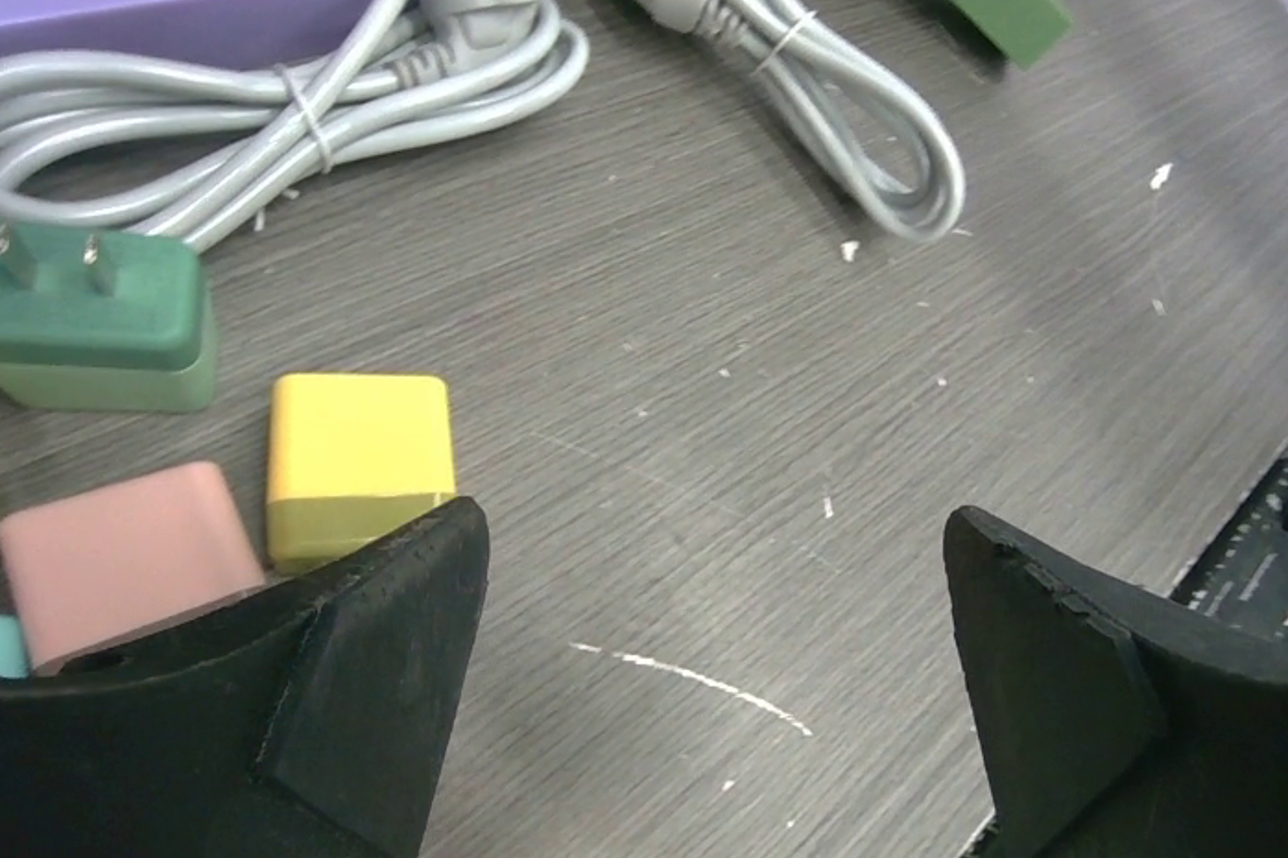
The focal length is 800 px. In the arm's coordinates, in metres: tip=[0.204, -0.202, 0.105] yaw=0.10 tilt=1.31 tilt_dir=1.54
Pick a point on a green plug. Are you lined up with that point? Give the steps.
Green plug: at (78, 303)
Where the gripper would land if it went straight down: (580, 602)
Offset right in the image ≈ -0.118 m
Offset up in the image ≈ 0.040 m
Image right, in the arm's axes = (cos(yaw), sin(yaw)) = (cos(0.10), sin(0.10)) = (0.995, 0.100)
Image up, in the arm's axes = (-sin(yaw), cos(yaw)) = (-0.100, 0.995)
Move = offset right × image right + offset up × image up = -0.118 × (0.995, 0.100) + 0.040 × (-0.100, 0.995) = (-0.121, 0.028) m
New position = tip + move = (0.204, -0.202) + (-0.121, 0.028) = (0.083, -0.174) m
Distance to move = √((-0.121)² + 0.028²) = 0.124 m
Lined up (within 0.02 m)? 0.124 ≥ 0.02, so no
